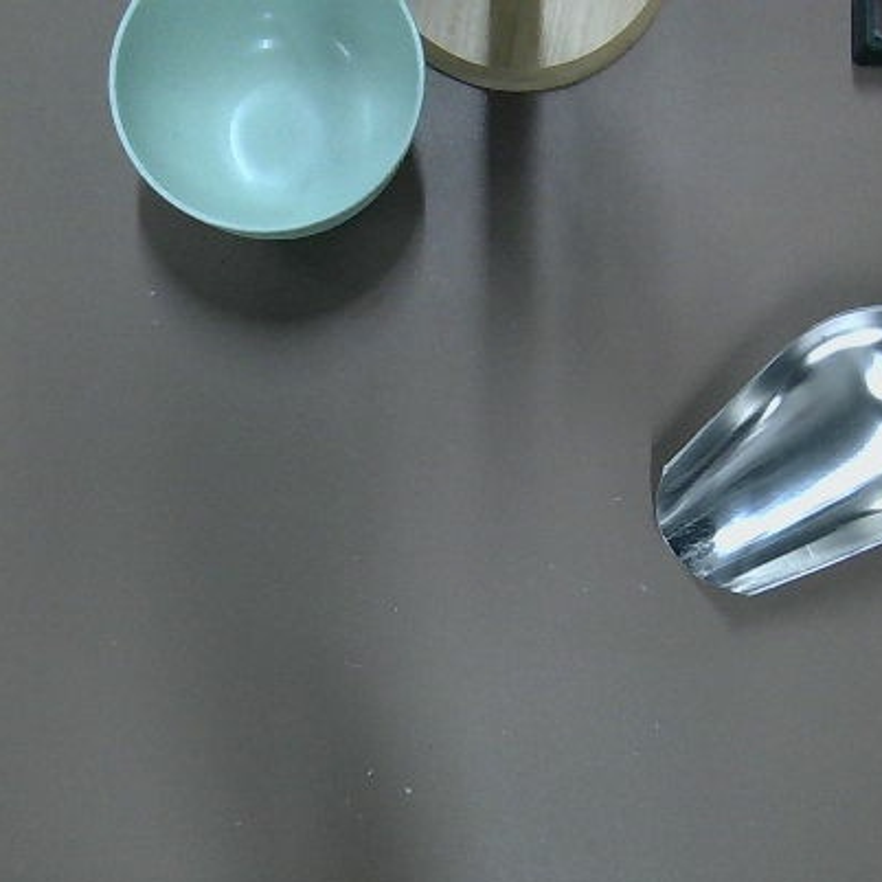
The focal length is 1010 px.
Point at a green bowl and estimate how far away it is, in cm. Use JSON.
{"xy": [266, 115], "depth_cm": 47.8}
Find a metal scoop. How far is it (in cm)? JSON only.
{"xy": [861, 433], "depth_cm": 44.5}
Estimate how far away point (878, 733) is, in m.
0.464
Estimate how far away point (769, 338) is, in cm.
47.7
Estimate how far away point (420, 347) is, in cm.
47.9
